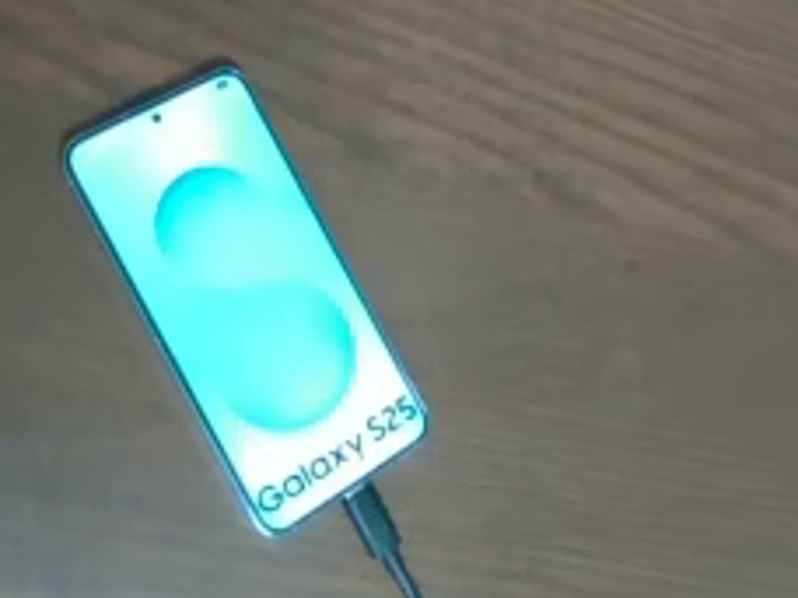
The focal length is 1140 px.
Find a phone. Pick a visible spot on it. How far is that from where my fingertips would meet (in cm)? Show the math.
Where the fingertips would meet: at (355, 557), depth ≈ 9.5 cm
Phone: at (183, 173), depth ≈ 38.3 cm
Forward = object depth − fingertip depth = 38.3 − 9.5 = 28.8 cm
Right of the fingertips ≈ -6.0 cm
Down from the fingertips ≈ -2.8 cm
Total distance = √(forward² + right² + down²) = √(28.8² + (-6.0)² + (-2.8)²) = 29.6 cm
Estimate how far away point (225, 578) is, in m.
0.37
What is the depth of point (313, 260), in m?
0.39
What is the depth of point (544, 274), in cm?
43.7
